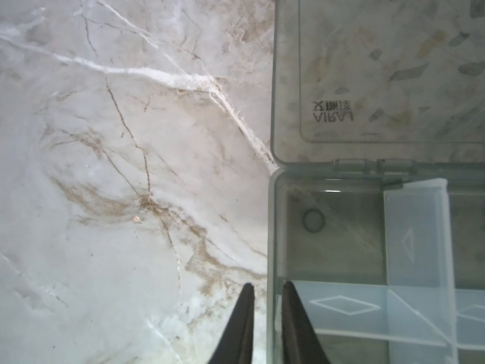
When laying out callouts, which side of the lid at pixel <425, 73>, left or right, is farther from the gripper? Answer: right
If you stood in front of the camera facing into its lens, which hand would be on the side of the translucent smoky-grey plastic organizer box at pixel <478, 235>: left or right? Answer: left
